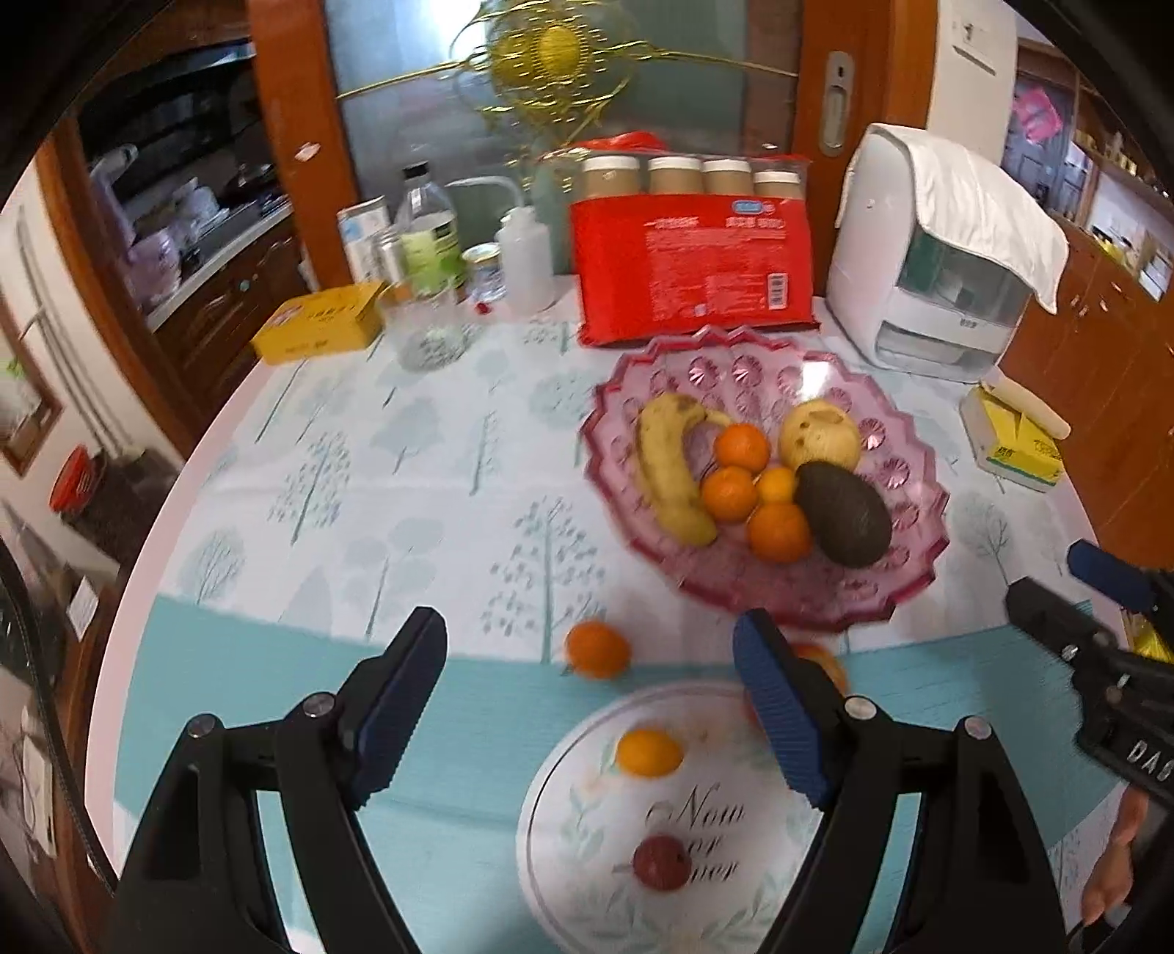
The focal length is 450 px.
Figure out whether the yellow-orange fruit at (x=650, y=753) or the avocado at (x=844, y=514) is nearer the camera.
I'd say the yellow-orange fruit.
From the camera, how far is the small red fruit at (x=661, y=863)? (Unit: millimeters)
Estimated at 172 millimeters.
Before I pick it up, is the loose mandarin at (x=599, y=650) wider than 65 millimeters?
no
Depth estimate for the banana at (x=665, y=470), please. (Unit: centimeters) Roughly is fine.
The camera is 29 centimeters from the banana at (x=665, y=470).
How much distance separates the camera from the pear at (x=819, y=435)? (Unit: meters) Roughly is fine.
Roughly 0.29 meters from the viewpoint.
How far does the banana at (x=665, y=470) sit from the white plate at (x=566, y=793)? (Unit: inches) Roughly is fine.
Around 8 inches, point to point.
